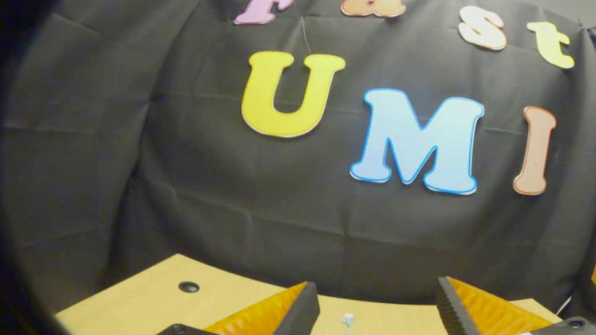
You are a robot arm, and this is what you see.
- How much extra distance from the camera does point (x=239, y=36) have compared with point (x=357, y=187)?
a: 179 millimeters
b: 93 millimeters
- a
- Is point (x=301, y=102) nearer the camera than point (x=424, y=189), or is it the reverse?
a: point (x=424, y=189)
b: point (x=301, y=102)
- a
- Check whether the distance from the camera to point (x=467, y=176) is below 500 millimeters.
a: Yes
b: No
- b
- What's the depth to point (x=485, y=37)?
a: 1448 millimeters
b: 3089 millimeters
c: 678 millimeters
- c
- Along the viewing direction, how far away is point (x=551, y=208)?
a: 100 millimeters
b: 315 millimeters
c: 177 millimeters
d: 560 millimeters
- d
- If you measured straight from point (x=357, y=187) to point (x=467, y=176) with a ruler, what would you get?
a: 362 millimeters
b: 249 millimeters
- a
